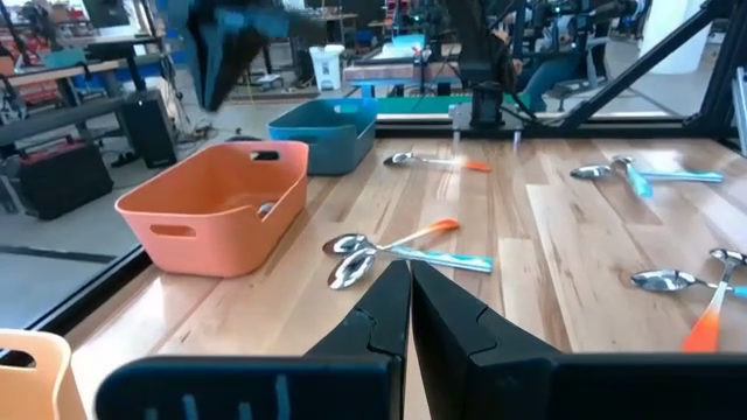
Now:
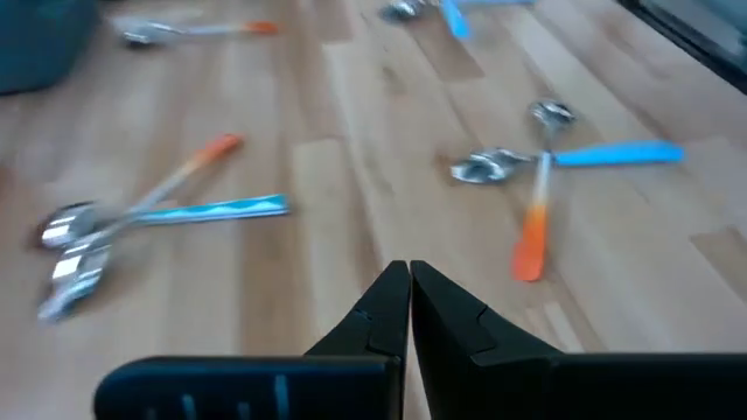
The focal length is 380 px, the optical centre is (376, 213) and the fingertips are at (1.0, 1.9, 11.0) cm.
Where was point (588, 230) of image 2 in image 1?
out of view
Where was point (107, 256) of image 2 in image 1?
[368, 266]
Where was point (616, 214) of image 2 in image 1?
out of view
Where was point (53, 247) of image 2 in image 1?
[338, 252]
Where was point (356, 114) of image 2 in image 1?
[548, 229]
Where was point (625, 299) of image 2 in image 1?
out of view
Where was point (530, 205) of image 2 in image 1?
[703, 313]
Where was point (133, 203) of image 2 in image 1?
[387, 243]
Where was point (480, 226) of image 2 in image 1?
[651, 317]
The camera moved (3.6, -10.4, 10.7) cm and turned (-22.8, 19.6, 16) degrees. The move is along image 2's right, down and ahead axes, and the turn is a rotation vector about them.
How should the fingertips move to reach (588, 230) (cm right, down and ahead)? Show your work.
Same point in image 1: out of view, so can't triangulate
Depth by eye: about 23.5 cm
Right of the camera: about 13.3 cm
Down from the camera: about 1.1 cm
From the fingertips = (right, down, depth) - fingertips = (13.3, 1.1, 23.5) - (1.0, 1.9, 11.0) = (12.3, -0.8, 12.5) cm
Between the fingers? no
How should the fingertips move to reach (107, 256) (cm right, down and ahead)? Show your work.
Same point in image 1: (368, 266)
Lens distortion: small
With the camera's turn undone = (368, 266) rotated by (22.8, -19.6, -16) degrees = (224, 131)
Disparity in y = 131 - 256 = -125 px
Pixels from centre = 131 - 213 = -82 px
Depth = (focal length * move down - pixels from centre * move ahead) / disparity = (380 * (-10.4) - (-82) * 10.7) / (-125) = (-3952 - (-877.4)) / (-125) = -3074.6 / (-125) = 24.6 cm
Right of the camera: about -17.6 cm
Down from the camera: about 2.8 cm
From the fingertips = (right, down, depth) - fingertips = (-17.6, 2.8, 24.6) - (1.0, 1.9, 11.0) = (-18.6, 0.9, 13.6) cm
Between the fingers? no
